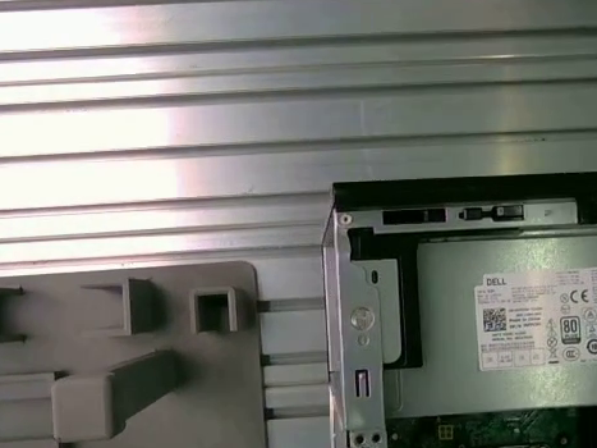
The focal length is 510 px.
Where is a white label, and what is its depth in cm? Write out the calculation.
Location: (540, 318)
Edges: (558, 271), (564, 363)
Size in the image = √((564 − 558)² + (363 − 271)²) = 92 px
Real size ≈ 4.1 cm
Depth = focal length × real size ÷ size in the image = 510 × 4.1 ÷ 92 = 22.7 cm
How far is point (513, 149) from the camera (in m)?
0.385
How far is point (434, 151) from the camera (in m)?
0.384
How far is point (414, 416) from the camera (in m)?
0.222
